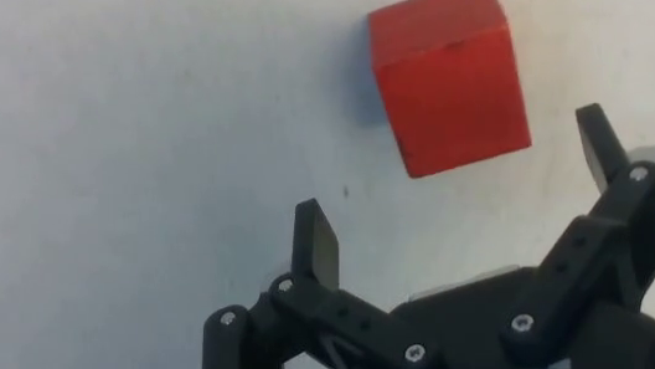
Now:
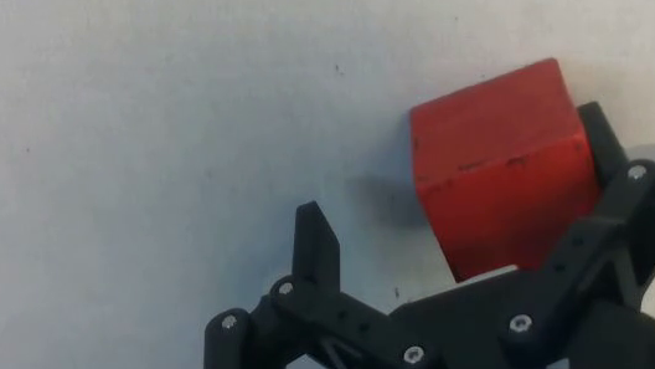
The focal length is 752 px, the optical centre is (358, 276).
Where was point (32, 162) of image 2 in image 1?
[33, 59]
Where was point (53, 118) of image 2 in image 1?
[54, 19]
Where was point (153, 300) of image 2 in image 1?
[133, 194]
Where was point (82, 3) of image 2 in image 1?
out of view
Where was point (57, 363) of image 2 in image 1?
[43, 254]
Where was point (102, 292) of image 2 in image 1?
[87, 185]
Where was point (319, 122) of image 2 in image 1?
[283, 30]
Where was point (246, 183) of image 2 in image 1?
[219, 84]
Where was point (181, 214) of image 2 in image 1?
[162, 112]
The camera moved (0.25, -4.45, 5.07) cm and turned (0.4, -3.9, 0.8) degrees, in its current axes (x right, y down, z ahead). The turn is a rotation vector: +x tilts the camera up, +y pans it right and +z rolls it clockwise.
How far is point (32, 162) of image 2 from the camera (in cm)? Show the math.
In image 1: (33, 59)
Lens distortion: small
Without the rotation = (33, 59) rotated by (-0.4, 3.9, -0.8) degrees = (90, 74)
Disparity in y = 74 - 162 = -88 px
Pixels from centre = 74 - 276 = -202 px
Depth = (focal length × move down - pixels from centre × move ahead) / disparity = (752 × (-4.45) - (-202) × 5.07) / (-88) = (-3346.4 - (-1024.14)) / (-88) = -2322.26 / (-88) = 26.4 cm
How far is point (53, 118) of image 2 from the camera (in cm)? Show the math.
In image 1: (54, 19)
Lens distortion: small
Without the rotation = (54, 19) rotated by (-0.4, 3.9, -0.8) degrees = (109, 35)
Disparity in y = 35 - 118 = -83 px
Pixels from centre = 35 - 276 = -241 px
Depth = (focal length × move down - pixels from centre × move ahead) / disparity = (752 × (-4.45) - (-241) × 5.07) / (-83) = (-3346.4 - (-1221.87)) / (-83) = -2124.53 / (-83) = 25.6 cm
